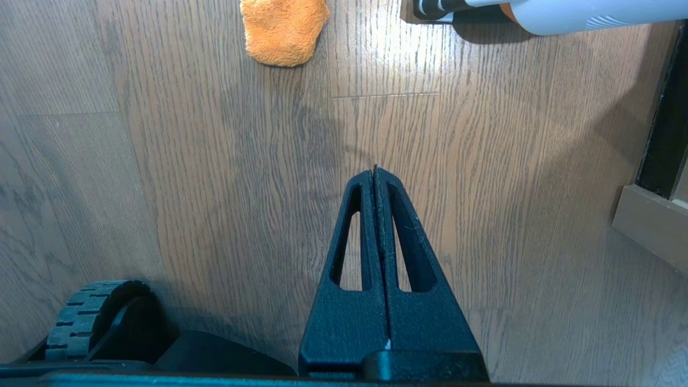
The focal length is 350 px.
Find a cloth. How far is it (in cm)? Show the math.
Pixel: (283, 29)
Edges: (244, 33), (320, 33)
Size in pixels = 320 - 244 = 76 px
True size ≈ 8.1 cm
Depth = focal length * true size / size in pixels = 350 * 8.1 / 76 = 37.3 cm
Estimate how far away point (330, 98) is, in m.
0.409
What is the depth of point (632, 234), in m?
0.429
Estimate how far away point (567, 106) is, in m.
0.414
